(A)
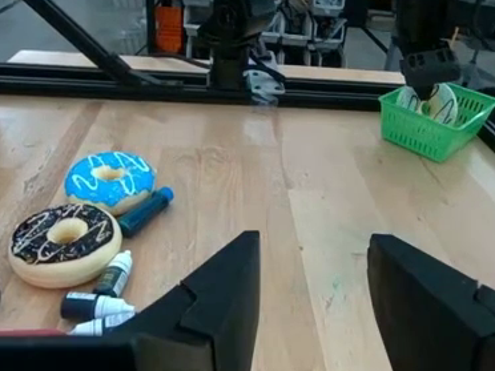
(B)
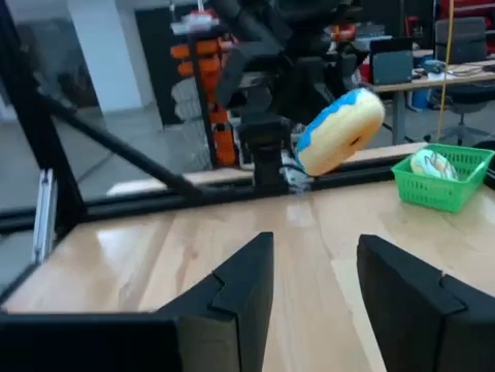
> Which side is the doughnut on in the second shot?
right
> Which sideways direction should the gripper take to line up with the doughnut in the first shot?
left
